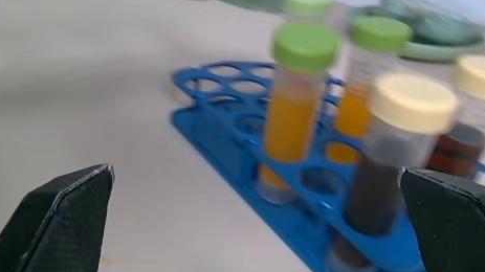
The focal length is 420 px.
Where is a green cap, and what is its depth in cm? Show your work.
Position in the image: (306, 47)
Endpoints: (273, 48), (339, 48)
Apparent size = 339 - 273 = 66 px
True size ~ 3.4 cm
Depth = focal length * true size / apparent size = 420 * 3.4 / 66 = 21.6 cm
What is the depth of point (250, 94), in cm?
32.6
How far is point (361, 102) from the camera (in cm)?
26.5
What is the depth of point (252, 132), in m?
0.295
